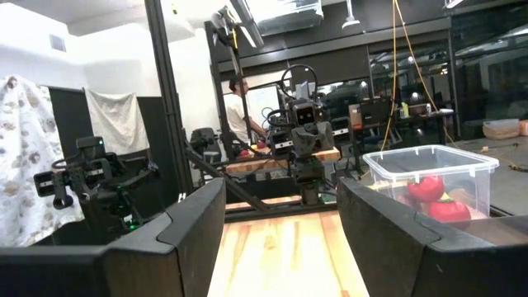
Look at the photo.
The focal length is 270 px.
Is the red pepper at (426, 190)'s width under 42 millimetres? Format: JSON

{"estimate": false}

